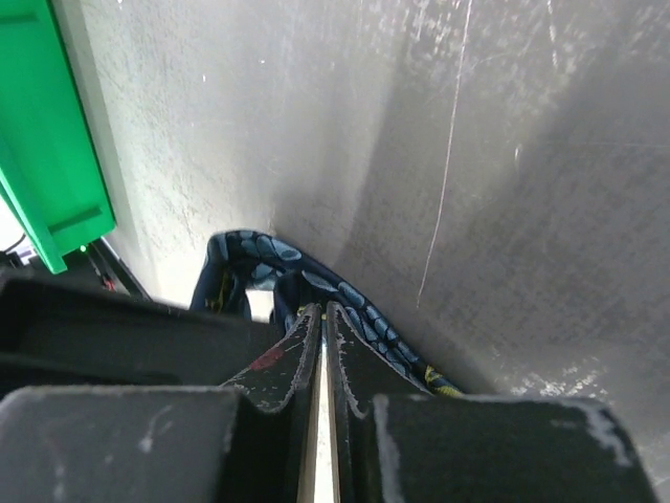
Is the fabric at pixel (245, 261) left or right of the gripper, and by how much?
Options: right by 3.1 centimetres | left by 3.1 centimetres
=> left by 3.1 centimetres
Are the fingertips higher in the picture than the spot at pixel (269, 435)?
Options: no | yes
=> yes
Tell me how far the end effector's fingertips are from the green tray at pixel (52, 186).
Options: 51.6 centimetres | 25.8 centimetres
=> 25.8 centimetres
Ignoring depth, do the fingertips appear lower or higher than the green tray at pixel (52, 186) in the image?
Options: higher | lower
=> lower
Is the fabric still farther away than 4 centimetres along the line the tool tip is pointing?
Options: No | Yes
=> No
